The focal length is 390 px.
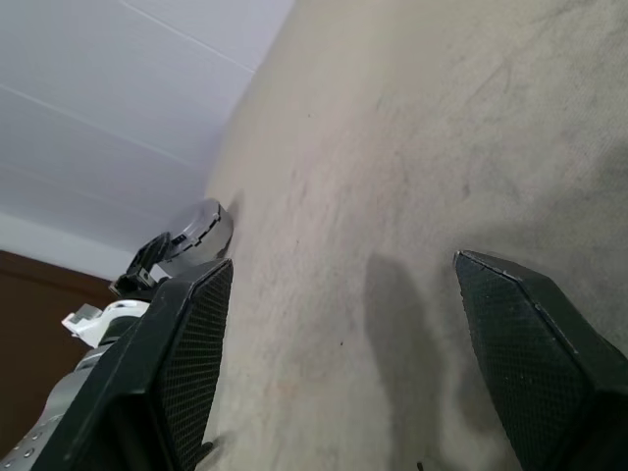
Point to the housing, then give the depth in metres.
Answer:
(207, 226), 0.362 metres

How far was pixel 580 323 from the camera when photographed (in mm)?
65

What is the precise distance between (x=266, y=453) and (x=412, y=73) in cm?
18.2

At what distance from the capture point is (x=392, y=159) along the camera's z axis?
164 mm

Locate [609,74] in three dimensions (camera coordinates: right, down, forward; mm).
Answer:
(73, -39, 93)

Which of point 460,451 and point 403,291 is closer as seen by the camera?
point 460,451

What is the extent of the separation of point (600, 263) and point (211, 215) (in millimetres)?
329

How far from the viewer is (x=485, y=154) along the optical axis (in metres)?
0.120

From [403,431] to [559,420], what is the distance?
5.3cm

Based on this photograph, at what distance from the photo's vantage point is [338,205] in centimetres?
19.2

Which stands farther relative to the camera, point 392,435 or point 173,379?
point 392,435

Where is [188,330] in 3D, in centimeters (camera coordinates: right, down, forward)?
(-2.1, 1.7, 6.9)

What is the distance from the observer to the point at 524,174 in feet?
0.343

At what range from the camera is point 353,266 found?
6.46 inches

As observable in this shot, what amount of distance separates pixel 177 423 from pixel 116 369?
0.014 m

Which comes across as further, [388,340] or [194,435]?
[388,340]

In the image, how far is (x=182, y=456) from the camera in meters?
0.066

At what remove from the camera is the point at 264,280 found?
25.0 cm
